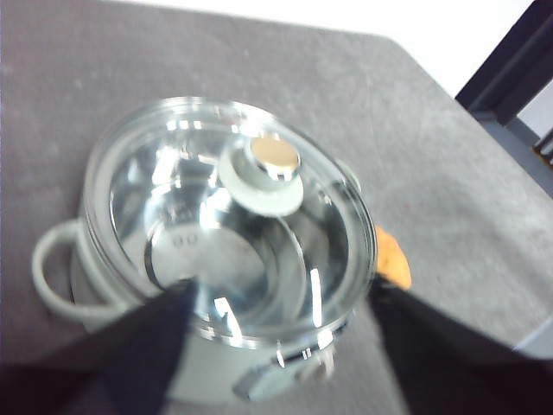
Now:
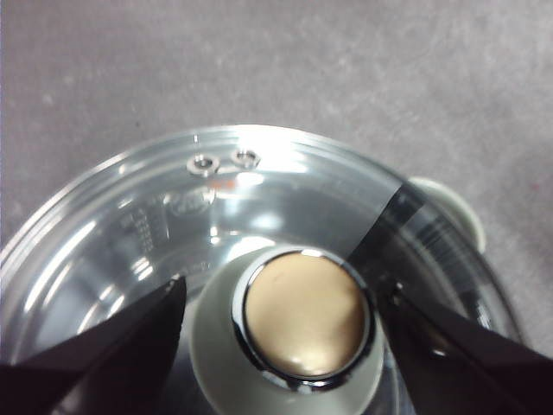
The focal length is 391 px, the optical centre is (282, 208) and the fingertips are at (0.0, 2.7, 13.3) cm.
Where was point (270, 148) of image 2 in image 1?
[253, 118]
